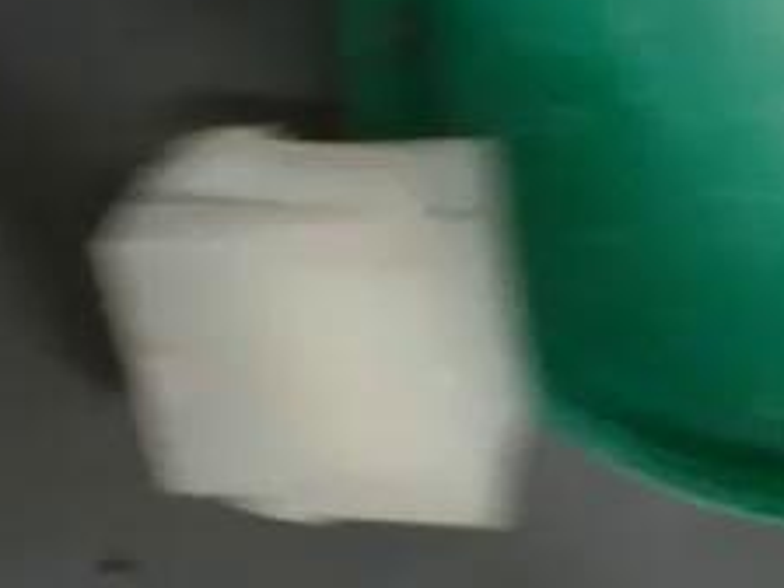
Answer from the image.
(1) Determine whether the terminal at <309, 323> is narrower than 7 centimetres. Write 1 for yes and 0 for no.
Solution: 1
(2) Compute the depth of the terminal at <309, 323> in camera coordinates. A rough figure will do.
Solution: I'd say 14 centimetres.
